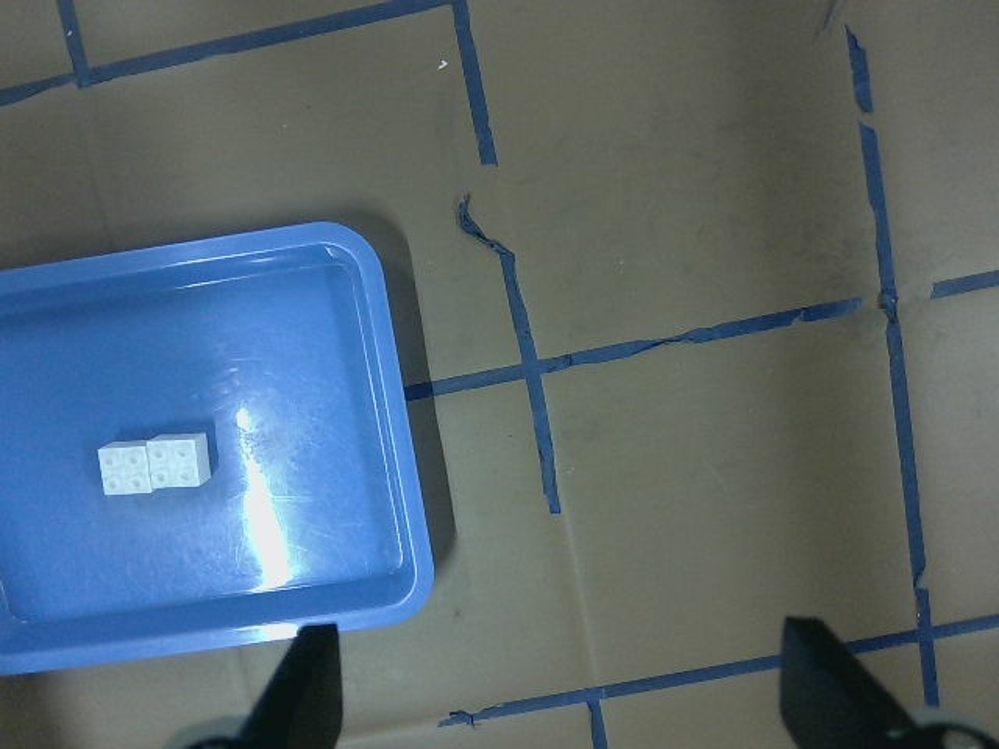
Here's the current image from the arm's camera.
Quick check: width of the block located at (122, 459)? Use cm. Round it. Digits only.
3
